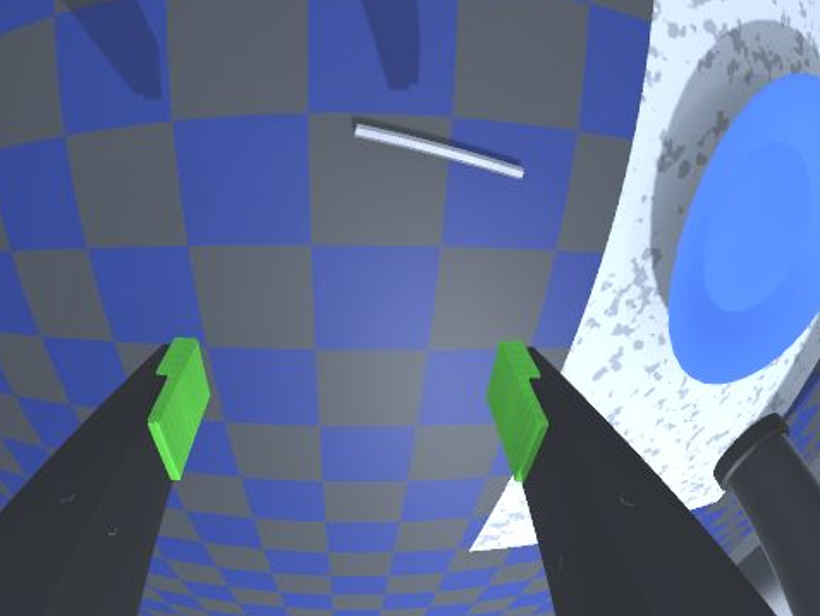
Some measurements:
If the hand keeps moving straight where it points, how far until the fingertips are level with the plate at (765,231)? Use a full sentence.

Ignoring sideways offset, the plate at (765,231) is ahead of the fingertips along the gripper's axis by 7.1 centimeters.

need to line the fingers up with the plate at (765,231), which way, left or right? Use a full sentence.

With the gripper as reference, the plate at (765,231) sits to the right.

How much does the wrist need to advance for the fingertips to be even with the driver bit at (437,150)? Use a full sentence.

The forward offset of the driver bit at (437,150) from the gripper's fingertips along the tool axis is 7.1 centimeters.

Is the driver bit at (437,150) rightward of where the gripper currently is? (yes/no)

Yes.

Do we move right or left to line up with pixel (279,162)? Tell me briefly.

Pixel (279,162) lies to the gripper's left.

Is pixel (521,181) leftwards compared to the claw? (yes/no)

No.

